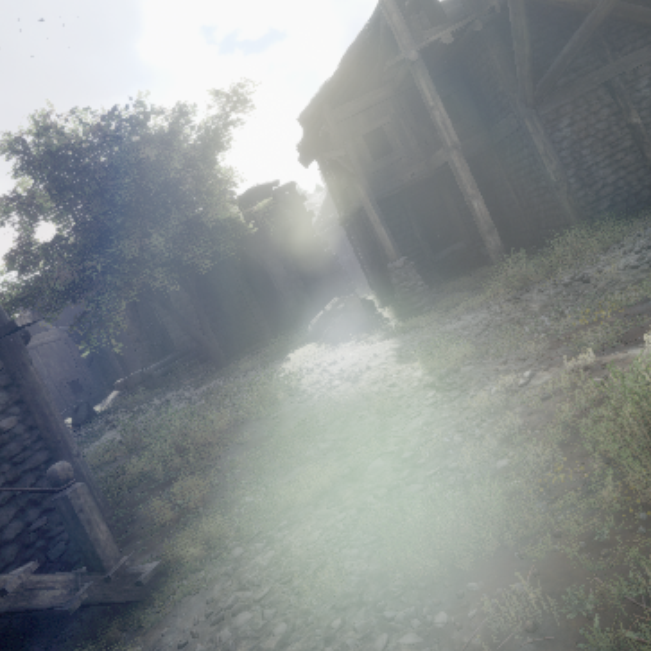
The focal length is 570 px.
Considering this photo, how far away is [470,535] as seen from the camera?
4884 millimetres

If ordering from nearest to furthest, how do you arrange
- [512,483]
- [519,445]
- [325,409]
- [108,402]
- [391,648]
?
[391,648]
[512,483]
[519,445]
[325,409]
[108,402]

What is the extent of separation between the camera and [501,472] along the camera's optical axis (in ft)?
19.3

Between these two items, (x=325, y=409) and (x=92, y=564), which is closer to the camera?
(x=92, y=564)

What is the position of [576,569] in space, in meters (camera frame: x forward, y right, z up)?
(4.14, 1.73, -1.66)

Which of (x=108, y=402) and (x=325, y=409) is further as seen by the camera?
(x=108, y=402)

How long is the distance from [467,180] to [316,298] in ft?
48.4

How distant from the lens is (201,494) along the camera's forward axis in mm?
9075

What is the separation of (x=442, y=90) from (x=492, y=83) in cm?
193

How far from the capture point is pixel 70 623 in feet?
24.3

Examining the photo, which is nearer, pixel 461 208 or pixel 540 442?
pixel 540 442

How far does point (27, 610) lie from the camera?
19.2 ft

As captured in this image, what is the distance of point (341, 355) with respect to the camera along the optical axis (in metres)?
14.1

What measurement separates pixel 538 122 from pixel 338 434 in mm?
10964

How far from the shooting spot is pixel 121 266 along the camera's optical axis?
1914cm

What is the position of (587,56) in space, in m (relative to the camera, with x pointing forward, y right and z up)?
(15.30, 7.24, 7.47)

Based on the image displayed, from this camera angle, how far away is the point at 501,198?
19.6 metres

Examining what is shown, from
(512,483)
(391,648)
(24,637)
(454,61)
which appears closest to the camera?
(391,648)

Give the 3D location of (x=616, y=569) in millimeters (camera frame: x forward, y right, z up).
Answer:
(3966, 1922, -1594)

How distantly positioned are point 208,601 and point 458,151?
1302cm

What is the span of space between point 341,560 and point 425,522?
1.15m

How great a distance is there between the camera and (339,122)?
1778 centimetres

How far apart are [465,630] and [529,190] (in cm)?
1541
